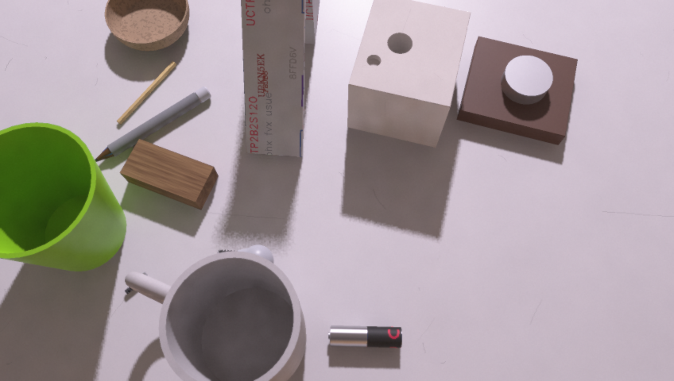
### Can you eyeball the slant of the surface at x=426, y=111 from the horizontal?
90°

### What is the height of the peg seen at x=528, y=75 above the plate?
1.3cm

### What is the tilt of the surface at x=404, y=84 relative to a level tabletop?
0°

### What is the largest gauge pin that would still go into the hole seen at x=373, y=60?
1.0cm

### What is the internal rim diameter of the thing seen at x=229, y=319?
7.3cm

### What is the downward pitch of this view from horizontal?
69°

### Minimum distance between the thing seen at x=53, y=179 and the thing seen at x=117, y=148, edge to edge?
2.3cm

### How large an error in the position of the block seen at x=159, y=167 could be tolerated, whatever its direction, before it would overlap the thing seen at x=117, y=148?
0.7cm

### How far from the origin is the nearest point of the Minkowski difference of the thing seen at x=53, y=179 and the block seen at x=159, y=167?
1.5cm

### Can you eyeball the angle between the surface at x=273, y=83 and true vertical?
40°

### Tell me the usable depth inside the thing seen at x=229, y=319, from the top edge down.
8.1cm

